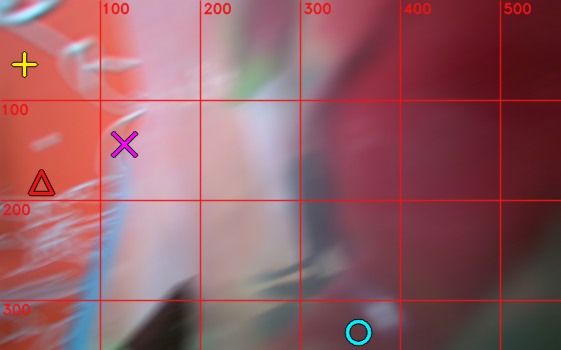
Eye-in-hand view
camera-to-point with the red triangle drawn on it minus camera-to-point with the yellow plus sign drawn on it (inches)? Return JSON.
{"value_in": 5.0}
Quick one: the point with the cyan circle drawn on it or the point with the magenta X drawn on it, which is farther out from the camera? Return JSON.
{"value": "point with the magenta X drawn on it"}
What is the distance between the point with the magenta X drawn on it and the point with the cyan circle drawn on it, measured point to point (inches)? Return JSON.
{"value_in": 15.6}
